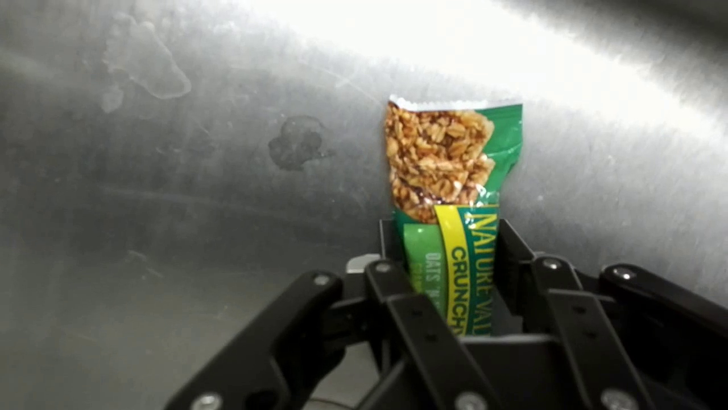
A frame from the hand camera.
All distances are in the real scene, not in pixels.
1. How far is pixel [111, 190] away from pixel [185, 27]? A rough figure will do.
approx 0.07 meters
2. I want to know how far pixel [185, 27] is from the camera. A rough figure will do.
It's about 0.16 meters away.
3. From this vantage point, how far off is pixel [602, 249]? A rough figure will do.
About 0.17 meters from the camera.
